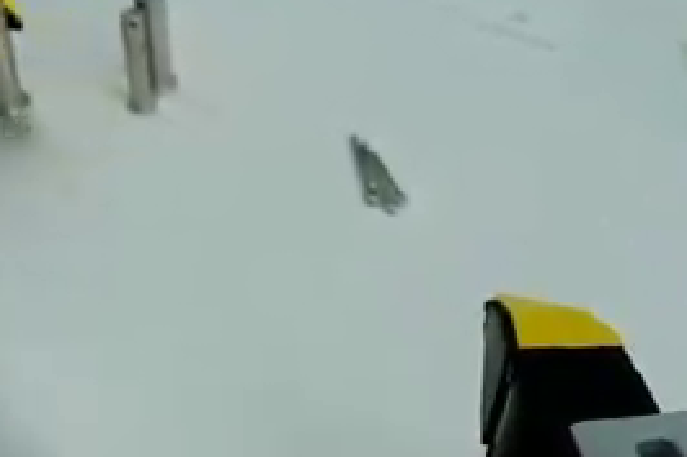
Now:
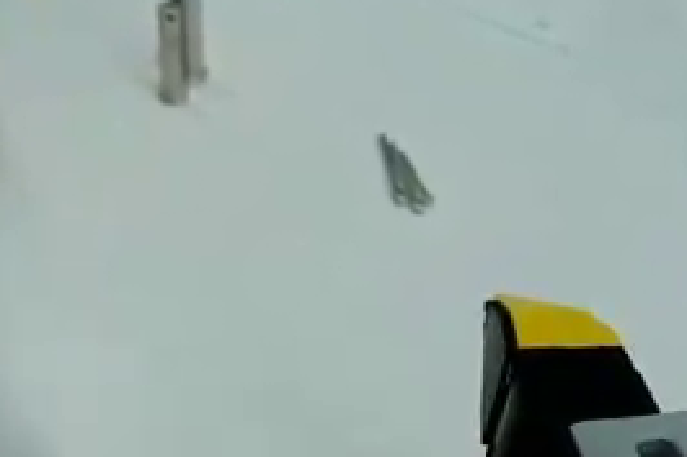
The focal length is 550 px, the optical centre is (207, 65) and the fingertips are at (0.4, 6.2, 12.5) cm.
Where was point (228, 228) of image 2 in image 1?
[199, 233]
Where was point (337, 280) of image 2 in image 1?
[311, 282]
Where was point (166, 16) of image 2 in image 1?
[129, 24]
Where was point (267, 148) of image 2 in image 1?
[238, 152]
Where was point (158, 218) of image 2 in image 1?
[129, 224]
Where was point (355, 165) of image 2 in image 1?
[330, 166]
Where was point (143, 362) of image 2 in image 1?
[118, 367]
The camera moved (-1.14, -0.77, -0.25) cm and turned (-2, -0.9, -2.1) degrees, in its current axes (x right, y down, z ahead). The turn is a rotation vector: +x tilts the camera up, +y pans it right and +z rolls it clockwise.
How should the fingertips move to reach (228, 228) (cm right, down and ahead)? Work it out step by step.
Same point in image 1: (199, 233)
Lens distortion: small
With the camera's turn undone = (199, 233) rotated by (2, 0.9, 2.1) degrees = (202, 212)
Parallax in x = 202 - 228 = -26 px
Pixels from centre = 202 - 207 = -5 px
Depth = (focal length * move right - pixels from centre * move ahead) / parallax = (550 * (-1.14) - (-5) * (-0.25)) / (-26) = (-627 - 1.25) / (-26) = -628.25 / (-26) = 24.2 cm
Right of the camera ≈ 0.9 cm
Down from the camera ≈ 7.4 cm
Offset = (right, down, depth) - fingertips = (0.9, 7.4, 24.2) - (0.4, 6.2, 12.5) = (0.5, 1.2, 11.7) cm
If I closed now, would that point be between the fingertips? no
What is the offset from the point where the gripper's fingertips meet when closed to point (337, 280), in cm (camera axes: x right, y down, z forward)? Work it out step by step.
Same point in image 1: (311, 282)
Lens distortion: too large to triangulate
Depth by eye ≈ 22.1 cm
Right of the camera ≈ 5.6 cm
Down from the camera ≈ 9.3 cm
Offset = (right, down, depth) - fingertips = (5.6, 9.3, 22.1) - (0.4, 6.2, 12.5) = (5.2, 3.1, 9.6) cm
If I closed now, would that point be between the fingertips? no
